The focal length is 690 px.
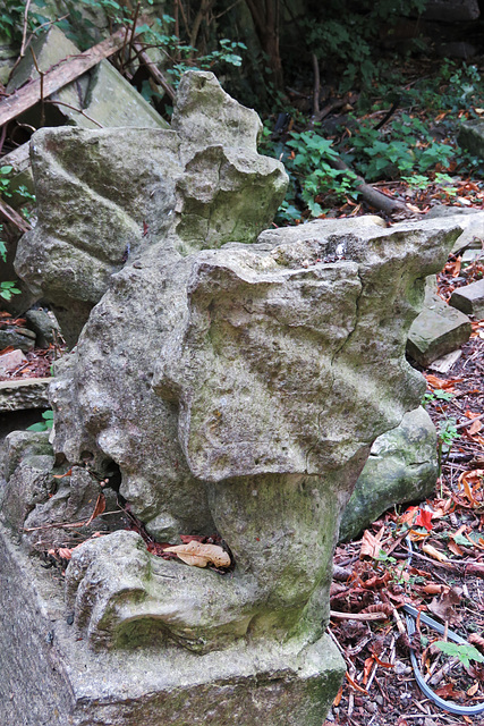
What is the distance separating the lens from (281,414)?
5.26ft

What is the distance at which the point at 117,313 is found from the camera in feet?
6.54

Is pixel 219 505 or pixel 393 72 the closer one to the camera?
pixel 219 505

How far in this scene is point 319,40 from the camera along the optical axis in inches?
316

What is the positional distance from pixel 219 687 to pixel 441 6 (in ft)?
29.8

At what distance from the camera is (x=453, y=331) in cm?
383

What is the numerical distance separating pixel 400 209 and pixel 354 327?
4.26 metres

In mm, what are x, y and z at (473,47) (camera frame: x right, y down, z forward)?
(2909, -3971, 8664)

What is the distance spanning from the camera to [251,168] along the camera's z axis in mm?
2160

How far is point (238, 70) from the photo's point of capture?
7.41m

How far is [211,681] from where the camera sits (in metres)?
1.65

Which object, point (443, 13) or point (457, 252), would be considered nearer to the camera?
point (457, 252)

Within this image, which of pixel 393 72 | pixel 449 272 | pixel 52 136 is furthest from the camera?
pixel 393 72

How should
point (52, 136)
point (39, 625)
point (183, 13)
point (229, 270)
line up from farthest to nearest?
1. point (183, 13)
2. point (52, 136)
3. point (39, 625)
4. point (229, 270)

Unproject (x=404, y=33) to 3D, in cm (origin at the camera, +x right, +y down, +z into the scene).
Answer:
(207, -420, 878)

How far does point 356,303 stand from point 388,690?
1331 mm

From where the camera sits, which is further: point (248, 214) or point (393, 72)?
point (393, 72)

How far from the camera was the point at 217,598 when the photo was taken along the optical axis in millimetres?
1679

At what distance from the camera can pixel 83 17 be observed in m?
5.38

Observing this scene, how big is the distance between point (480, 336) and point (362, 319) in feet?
8.58

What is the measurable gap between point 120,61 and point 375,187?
2398mm

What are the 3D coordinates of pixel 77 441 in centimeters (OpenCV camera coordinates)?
(-48, 23, 203)

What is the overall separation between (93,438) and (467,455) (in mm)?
1925
